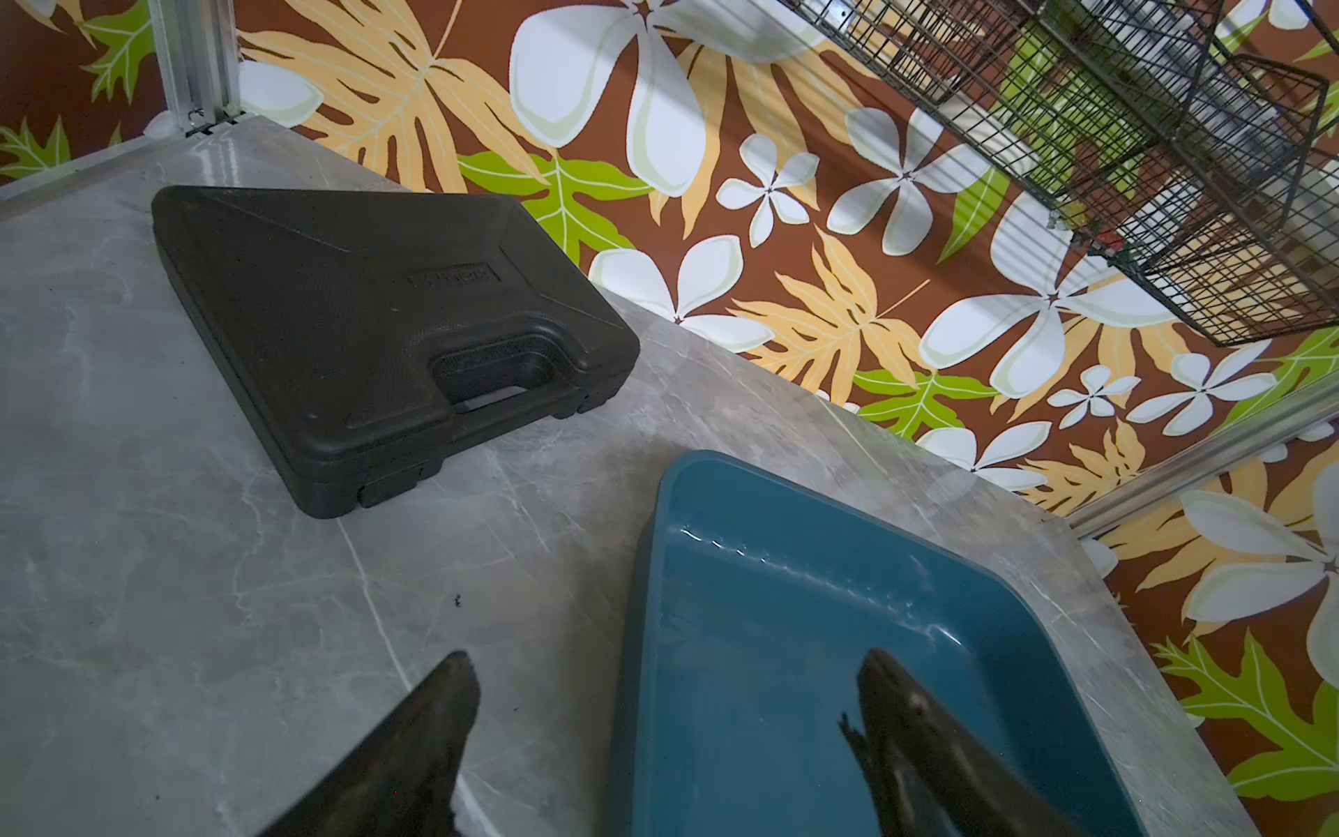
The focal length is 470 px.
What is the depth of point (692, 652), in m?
0.292
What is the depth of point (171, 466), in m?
0.229
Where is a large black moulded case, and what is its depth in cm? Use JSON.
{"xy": [379, 309], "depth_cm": 26.3}
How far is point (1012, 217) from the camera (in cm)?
47.3
